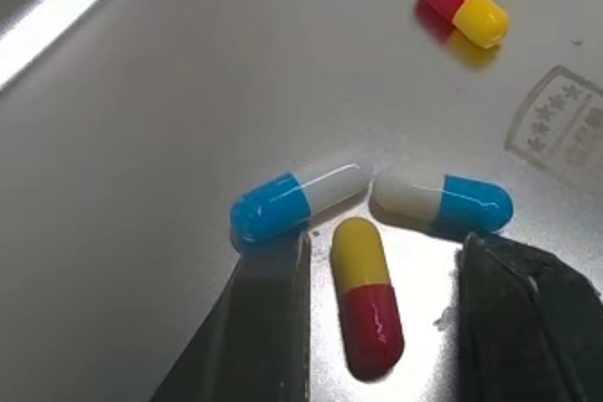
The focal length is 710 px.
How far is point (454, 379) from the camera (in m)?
0.098
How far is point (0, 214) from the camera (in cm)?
10.6
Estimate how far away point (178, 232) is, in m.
0.106
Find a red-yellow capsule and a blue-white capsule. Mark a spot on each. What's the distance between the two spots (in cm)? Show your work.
Red-yellow capsule: pixel (372, 327), depth ≈ 9.6 cm
Blue-white capsule: pixel (447, 205), depth ≈ 10.5 cm
Offset across the image ≈ 2.0 cm
Depth offset = 10.5 - 9.6 = 0.9 cm
Distance = √(offset across the image² + depth offset²) = √(2.0² + 0.9²) = 2.2 cm
